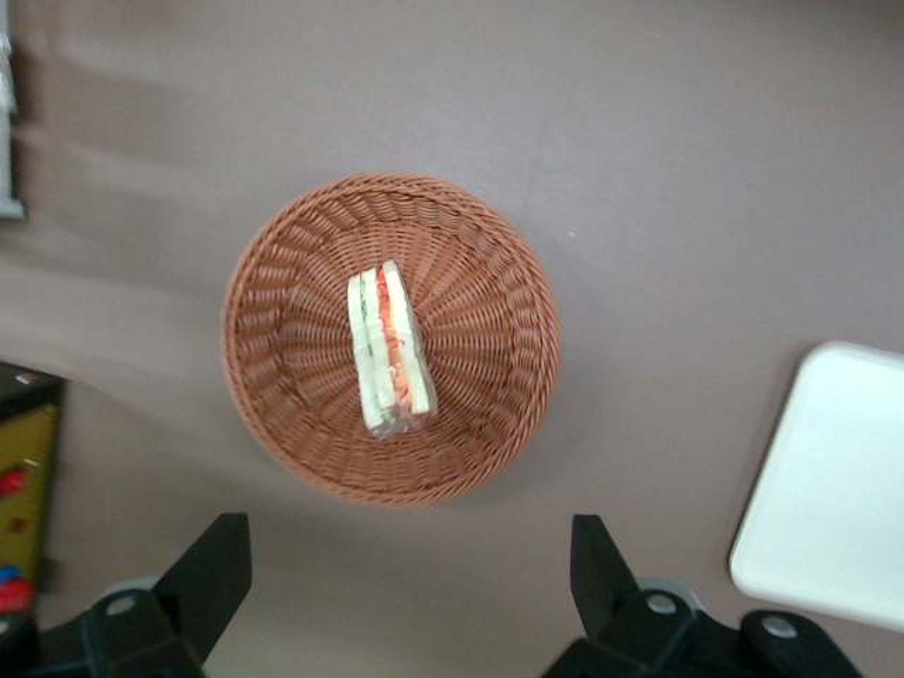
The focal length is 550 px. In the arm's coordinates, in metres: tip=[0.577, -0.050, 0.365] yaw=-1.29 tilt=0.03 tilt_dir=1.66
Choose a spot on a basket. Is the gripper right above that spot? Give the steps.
Basket: pixel (488, 270)
Spot straight below the gripper: (452, 342)
Offset right in the image ~ 0.033 m
Offset up in the image ~ 0.067 m
Image right, in the arm's axes = (cos(yaw), sin(yaw)) = (cos(-1.29), sin(-1.29)) = (0.277, -0.961)
Image up, in the arm's axes = (-sin(yaw), cos(yaw)) = (0.961, 0.277)
Move = offset right * image right + offset up * image up = 0.033 * (0.277, -0.961) + 0.067 * (0.961, 0.277) = (0.074, -0.013) m
Goal = tip + move = (0.577, -0.050) + (0.074, -0.013) = (0.651, -0.063) m
Length of the move = sqrt(0.074**2 + (-0.013)**2) = 0.075 m
Lined up (within 0.02 m)? 0.075 >= 0.02, so no
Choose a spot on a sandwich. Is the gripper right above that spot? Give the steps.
Sandwich: pixel (389, 349)
Spot straight below the gripper: (452, 342)
Offset right in the image ~ -0.047 m
Offset up in the image ~ 0.007 m
Image right, in the arm's axes = (cos(yaw), sin(yaw)) = (cos(-1.29), sin(-1.29)) = (0.277, -0.961)
Image up, in the arm's axes = (-sin(yaw), cos(yaw)) = (0.961, 0.277)
Move = offset right * image right + offset up * image up = -0.047 * (0.277, -0.961) + 0.007 * (0.961, 0.277) = (-0.006, 0.047) m
Goal = tip + move = (0.577, -0.050) + (-0.006, 0.047) = (0.571, -0.003) m
Length of the move = sqrt((-0.006)**2 + 0.047**2) = 0.047 m
Lined up (within 0.02 m)? 0.047 >= 0.02, so no
